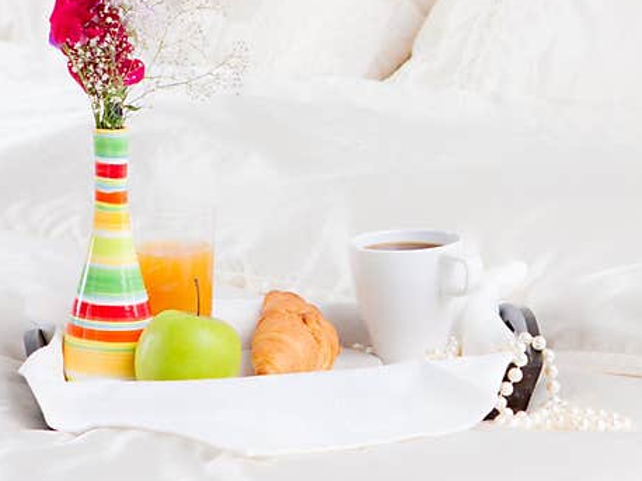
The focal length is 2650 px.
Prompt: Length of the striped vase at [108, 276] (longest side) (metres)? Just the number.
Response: 0.18

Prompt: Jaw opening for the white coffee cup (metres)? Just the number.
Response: 0.11

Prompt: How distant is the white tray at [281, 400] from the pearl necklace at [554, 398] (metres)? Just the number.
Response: 0.22

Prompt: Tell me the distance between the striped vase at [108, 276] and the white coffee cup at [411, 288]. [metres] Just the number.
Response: 0.24

